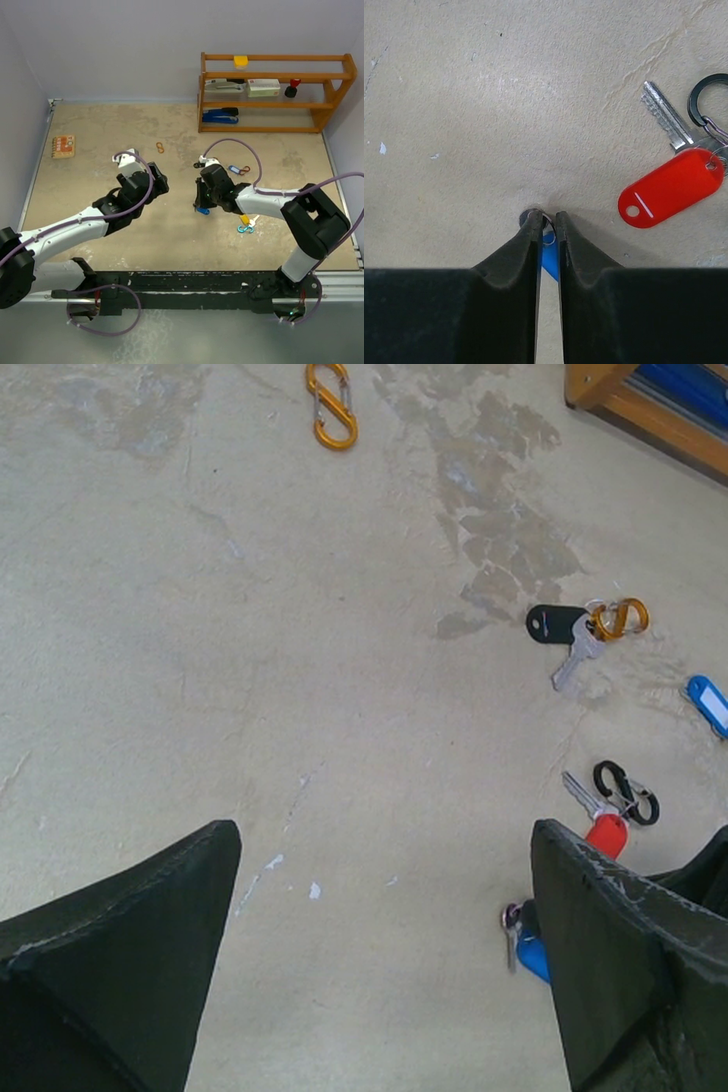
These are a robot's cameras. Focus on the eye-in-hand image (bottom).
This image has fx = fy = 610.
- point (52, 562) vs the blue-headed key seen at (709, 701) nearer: Point (52, 562).
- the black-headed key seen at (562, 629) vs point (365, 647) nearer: Point (365, 647).
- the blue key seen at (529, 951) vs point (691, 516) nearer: The blue key seen at (529, 951).
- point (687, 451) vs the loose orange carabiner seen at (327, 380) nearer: The loose orange carabiner seen at (327, 380).
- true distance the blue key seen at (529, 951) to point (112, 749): 21.3 centimeters.
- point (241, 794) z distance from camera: 26.3 centimeters.
